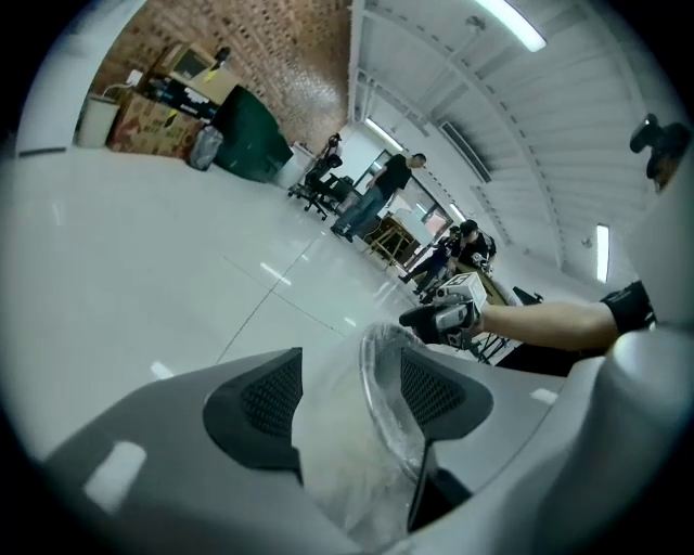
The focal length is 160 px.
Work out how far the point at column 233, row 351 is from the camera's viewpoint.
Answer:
Somewhere near 312 mm.
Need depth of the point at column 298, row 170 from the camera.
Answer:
The camera is 2358 mm from the point at column 298, row 170.
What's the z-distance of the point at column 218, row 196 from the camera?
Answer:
About 766 mm from the camera.
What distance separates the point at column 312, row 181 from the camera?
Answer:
About 2168 mm.
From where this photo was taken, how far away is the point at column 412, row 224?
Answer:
I'd say 2419 mm.
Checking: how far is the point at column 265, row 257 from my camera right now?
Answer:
Approximately 689 mm.
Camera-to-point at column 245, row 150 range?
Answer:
It's about 1135 mm away.
